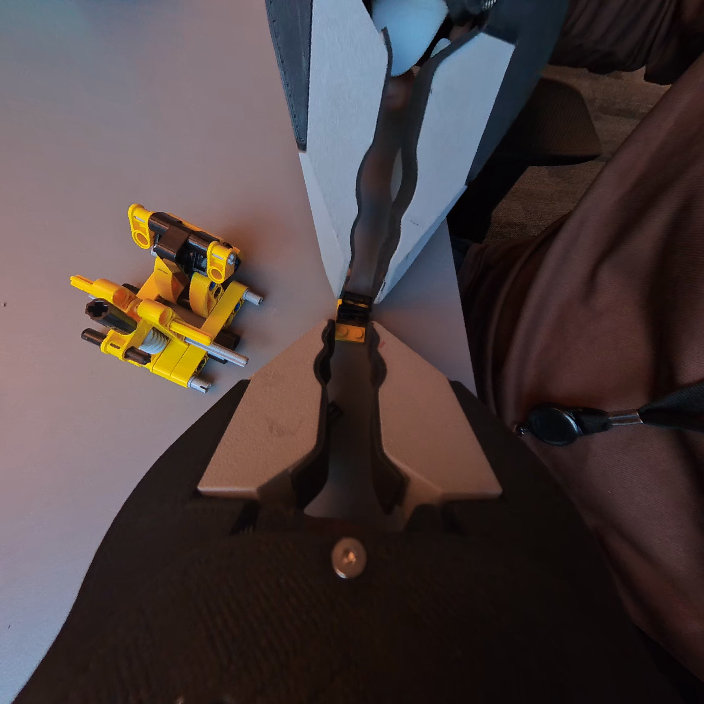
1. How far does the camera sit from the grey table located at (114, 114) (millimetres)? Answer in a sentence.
The distance from the camera to the grey table located at (114, 114) is 163 mm.
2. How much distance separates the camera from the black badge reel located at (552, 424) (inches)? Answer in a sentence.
The camera is separated from the black badge reel located at (552, 424) by 8.3 in.
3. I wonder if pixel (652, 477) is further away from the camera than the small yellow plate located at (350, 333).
yes
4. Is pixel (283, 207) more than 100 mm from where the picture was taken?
yes
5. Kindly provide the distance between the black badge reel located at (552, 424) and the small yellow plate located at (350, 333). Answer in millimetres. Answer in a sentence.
In the real scene, the black badge reel located at (552, 424) and the small yellow plate located at (350, 333) are separated by 168 mm, point to point.
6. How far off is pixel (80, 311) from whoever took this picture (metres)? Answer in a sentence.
Relative to the camera, pixel (80, 311) sits at a depth of 0.135 m.
